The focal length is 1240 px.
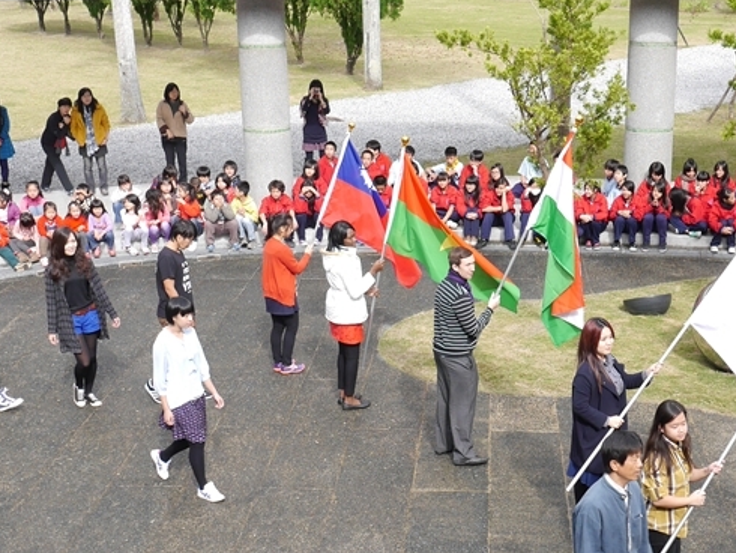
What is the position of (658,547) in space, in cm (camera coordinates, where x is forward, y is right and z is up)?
(782, 187, -174)

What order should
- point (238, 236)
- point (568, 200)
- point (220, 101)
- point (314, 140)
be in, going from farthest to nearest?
point (220, 101)
point (314, 140)
point (238, 236)
point (568, 200)

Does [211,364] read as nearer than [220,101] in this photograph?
Yes

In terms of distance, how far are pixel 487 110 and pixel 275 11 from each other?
15.0 m

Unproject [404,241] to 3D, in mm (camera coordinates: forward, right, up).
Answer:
(11662, 349, 328)

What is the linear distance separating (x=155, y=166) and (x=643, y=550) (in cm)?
2105

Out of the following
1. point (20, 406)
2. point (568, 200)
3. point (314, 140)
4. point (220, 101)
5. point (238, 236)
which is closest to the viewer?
point (568, 200)

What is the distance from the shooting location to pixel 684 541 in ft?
31.5

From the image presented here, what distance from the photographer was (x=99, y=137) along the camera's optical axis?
2207 centimetres

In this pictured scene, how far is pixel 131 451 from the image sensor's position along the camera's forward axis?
1153cm

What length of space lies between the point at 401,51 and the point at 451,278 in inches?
1420

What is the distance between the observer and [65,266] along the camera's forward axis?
459 inches

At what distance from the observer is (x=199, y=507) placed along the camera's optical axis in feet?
34.2

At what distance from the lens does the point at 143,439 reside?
11.8 metres

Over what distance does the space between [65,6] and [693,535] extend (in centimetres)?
4214

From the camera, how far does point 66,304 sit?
11906mm

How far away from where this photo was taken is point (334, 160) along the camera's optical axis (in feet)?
63.8

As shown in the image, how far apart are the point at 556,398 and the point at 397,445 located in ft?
6.53

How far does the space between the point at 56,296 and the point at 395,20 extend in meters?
41.4

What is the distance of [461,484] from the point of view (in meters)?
10.6

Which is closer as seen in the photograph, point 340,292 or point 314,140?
point 340,292

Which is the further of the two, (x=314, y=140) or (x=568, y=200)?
(x=314, y=140)

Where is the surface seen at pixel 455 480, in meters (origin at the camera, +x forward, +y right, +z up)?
(10.72, 0.77, -1.77)
